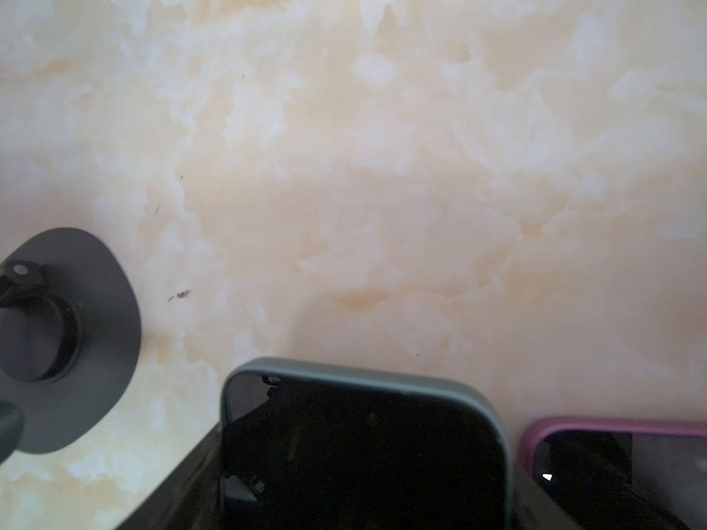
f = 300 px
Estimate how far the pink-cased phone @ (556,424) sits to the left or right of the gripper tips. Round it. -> 0.06 m to the right
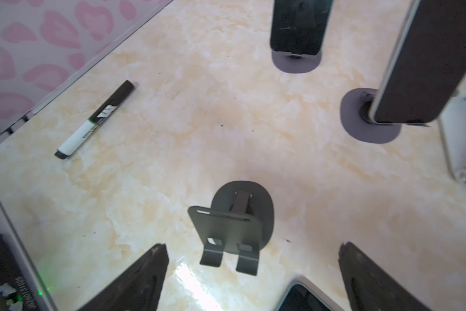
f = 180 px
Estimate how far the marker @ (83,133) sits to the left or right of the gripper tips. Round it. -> 0.25 m to the left
